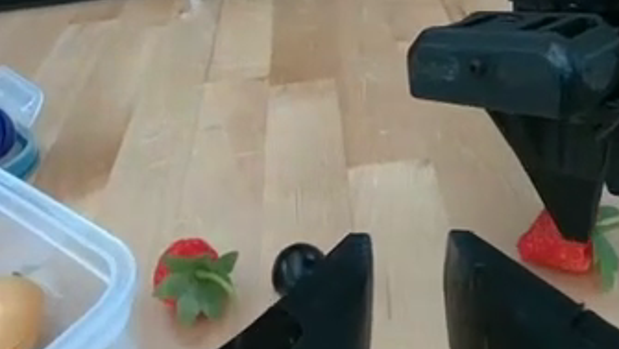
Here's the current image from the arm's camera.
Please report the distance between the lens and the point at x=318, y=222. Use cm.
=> Around 30.8 centimetres.
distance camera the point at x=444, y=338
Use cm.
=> Around 24.5 centimetres.
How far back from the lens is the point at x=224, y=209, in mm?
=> Around 326 millimetres.
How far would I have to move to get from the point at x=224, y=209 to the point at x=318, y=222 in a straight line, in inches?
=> Around 2.1 inches.
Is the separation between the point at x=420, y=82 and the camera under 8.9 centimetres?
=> Nope.
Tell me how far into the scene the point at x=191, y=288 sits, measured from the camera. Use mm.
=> Around 258 millimetres.
